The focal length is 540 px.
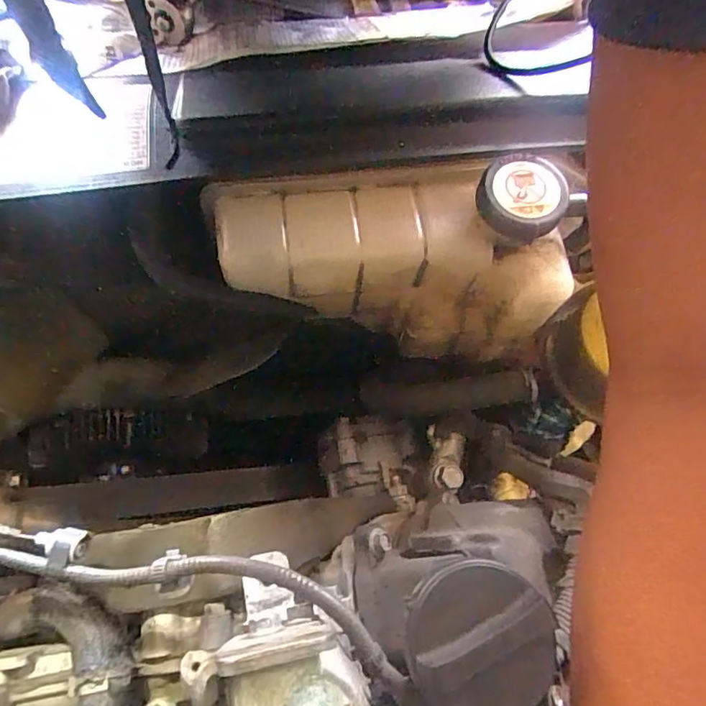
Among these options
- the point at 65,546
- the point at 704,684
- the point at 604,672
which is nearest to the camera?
the point at 704,684

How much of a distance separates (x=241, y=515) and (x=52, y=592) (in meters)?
0.113

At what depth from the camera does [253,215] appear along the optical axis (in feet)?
1.022

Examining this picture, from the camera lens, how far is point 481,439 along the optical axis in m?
0.430

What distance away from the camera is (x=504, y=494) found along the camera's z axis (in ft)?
1.492

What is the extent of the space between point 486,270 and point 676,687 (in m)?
0.221

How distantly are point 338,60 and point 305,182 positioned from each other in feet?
0.408

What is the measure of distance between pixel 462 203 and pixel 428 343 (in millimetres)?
111

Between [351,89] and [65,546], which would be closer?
[65,546]

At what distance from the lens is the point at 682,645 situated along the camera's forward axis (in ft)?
0.584

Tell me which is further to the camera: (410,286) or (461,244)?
(410,286)

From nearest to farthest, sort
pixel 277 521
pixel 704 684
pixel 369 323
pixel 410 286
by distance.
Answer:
pixel 704 684 → pixel 277 521 → pixel 410 286 → pixel 369 323

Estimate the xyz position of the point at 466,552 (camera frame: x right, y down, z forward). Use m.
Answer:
(0.062, 0.108, 0.295)

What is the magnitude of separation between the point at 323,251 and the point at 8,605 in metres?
0.279

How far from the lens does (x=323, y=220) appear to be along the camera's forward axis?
31.6 centimetres

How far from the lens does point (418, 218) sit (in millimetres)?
320

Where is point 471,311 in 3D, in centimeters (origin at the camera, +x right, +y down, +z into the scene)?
(8.1, -2.8, 37.1)

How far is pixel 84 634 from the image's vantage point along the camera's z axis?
0.296 m

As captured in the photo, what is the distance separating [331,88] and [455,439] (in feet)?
0.889

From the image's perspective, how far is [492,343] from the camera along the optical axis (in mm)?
390

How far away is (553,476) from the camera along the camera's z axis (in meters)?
0.341

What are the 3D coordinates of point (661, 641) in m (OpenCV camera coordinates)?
(0.103, 0.096, 0.182)

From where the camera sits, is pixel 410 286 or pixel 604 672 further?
pixel 410 286
